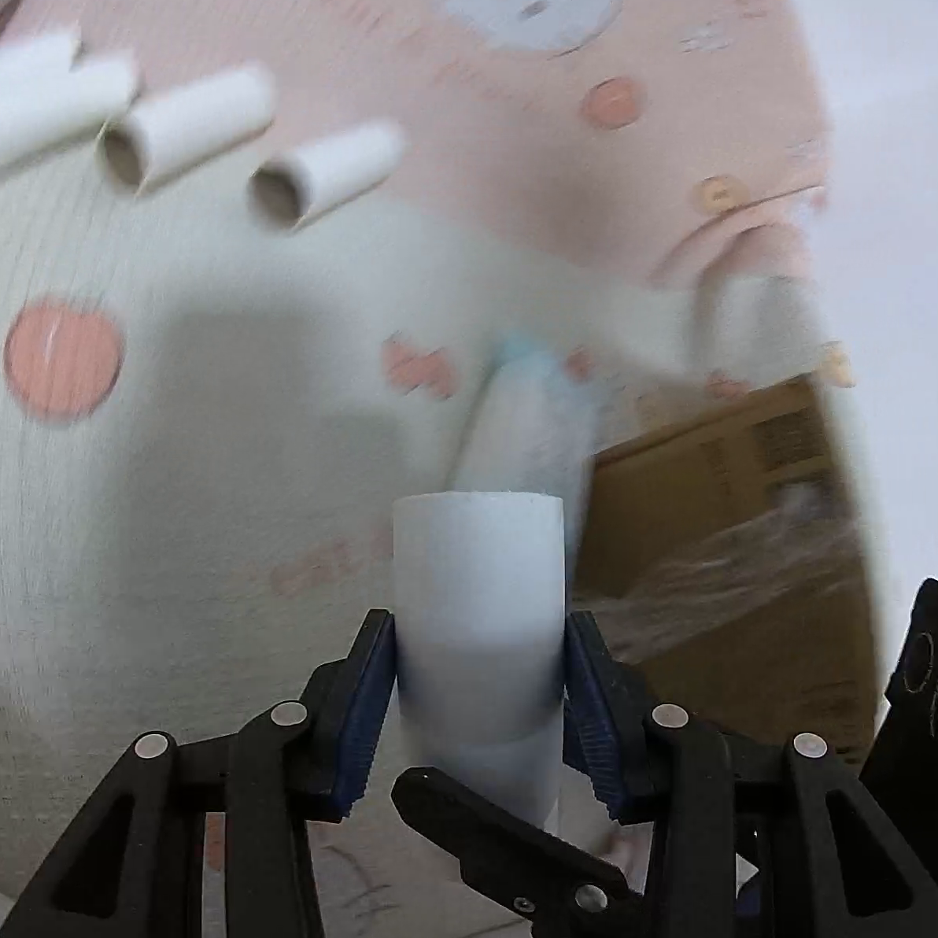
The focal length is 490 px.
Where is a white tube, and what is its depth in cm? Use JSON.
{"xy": [477, 563], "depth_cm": 10.0}
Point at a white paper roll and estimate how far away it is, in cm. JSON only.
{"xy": [319, 176], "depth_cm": 20.1}
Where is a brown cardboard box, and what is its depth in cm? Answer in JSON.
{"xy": [778, 666], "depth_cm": 22.9}
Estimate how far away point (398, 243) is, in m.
0.281
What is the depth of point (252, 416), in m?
0.188
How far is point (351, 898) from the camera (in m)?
0.155
